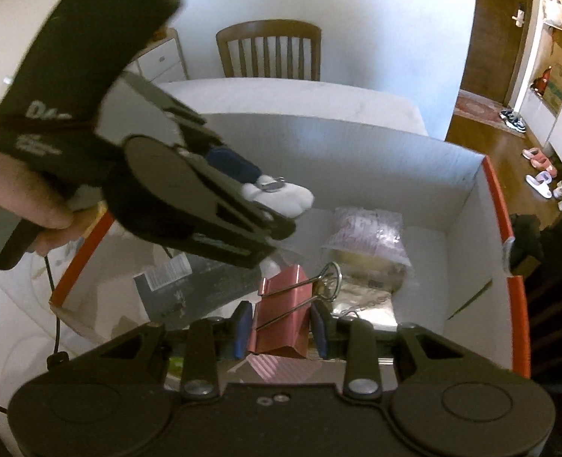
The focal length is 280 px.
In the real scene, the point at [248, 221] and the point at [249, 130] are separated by 145 millimeters, point to point.
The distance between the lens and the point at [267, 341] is 125 millimeters.
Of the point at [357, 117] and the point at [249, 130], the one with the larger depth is the point at [357, 117].
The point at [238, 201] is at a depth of 131 millimeters.
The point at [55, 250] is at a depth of 304 millimeters.
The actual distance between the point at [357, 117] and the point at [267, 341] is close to 400 millimeters.
